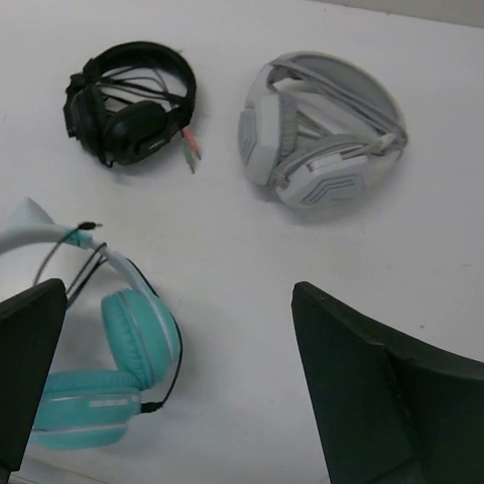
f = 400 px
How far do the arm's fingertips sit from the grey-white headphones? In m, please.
about 0.449 metres
